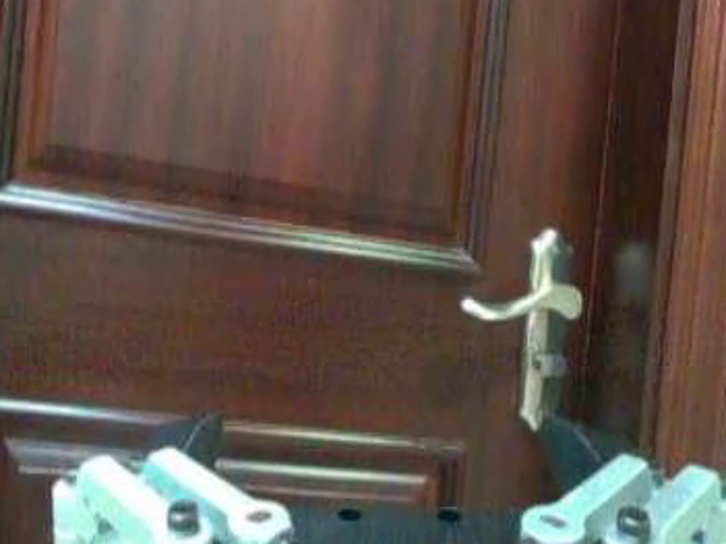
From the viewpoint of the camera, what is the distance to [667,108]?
538 mm

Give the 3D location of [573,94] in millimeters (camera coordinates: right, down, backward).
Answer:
(191, -122, -607)

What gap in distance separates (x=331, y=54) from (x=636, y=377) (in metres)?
0.318

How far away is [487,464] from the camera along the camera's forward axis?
0.617m

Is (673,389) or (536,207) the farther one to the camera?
(536,207)

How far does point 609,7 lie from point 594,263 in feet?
0.574

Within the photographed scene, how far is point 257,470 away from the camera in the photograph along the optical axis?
579mm

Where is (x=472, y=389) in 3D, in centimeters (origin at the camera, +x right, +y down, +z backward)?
(9.8, 7.7, -61.0)

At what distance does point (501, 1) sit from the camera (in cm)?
59.0

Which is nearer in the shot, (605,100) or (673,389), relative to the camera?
(673,389)

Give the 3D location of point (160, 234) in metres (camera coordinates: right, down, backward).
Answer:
(-0.163, -0.024, -0.545)

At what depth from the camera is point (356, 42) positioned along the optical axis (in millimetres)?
572

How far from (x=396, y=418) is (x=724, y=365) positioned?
26.0 cm

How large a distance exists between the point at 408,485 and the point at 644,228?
25.7 cm

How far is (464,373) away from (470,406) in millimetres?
23

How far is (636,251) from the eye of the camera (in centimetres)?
56.0

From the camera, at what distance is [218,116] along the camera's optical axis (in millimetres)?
554

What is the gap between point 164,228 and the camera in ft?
1.784

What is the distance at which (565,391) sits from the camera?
24.16 inches

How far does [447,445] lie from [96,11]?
40.3 centimetres
